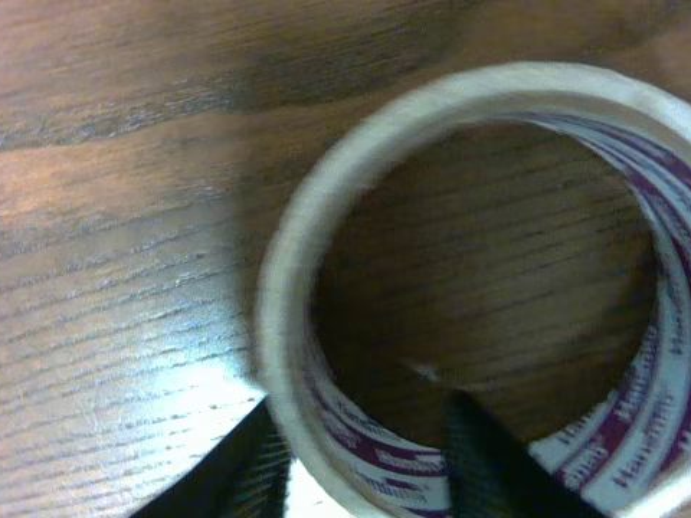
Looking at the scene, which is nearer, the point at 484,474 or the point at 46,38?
the point at 484,474

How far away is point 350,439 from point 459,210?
5.2 centimetres

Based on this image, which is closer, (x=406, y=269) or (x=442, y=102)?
(x=442, y=102)

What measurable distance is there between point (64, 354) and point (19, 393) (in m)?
0.01

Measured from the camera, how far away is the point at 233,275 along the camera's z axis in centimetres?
10.2

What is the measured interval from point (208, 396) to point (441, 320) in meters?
0.06

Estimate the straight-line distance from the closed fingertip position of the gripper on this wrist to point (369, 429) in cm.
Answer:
0.8

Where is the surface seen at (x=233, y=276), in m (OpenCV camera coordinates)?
(-0.024, 0.004, 0.102)

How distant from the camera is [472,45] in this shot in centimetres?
9.1

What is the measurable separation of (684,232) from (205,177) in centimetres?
9.6

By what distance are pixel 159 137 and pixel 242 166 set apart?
0.69 inches

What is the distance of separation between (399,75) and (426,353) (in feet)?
0.20

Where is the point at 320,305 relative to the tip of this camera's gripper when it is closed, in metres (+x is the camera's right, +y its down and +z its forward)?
(-0.010, -0.024, 0.008)

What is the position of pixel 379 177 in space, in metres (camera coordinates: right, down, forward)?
(0.007, -0.017, 0.097)

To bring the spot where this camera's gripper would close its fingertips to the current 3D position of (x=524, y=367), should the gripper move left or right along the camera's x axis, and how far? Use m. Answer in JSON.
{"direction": "right", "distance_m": 0.037}

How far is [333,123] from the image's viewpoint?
9.4 centimetres

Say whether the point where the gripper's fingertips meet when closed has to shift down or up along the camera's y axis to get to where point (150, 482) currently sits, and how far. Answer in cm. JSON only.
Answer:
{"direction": "down", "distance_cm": 1.9}

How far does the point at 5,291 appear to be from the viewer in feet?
0.34

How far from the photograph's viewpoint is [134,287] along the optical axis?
0.337 ft

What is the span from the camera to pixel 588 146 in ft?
0.31

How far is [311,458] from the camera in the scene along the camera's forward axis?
76 millimetres

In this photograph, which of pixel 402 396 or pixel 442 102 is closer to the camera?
pixel 442 102

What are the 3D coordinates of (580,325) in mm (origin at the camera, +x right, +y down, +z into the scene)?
(53, 15, 103)

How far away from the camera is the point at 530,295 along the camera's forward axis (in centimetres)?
10.1

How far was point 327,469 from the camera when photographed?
7.7cm
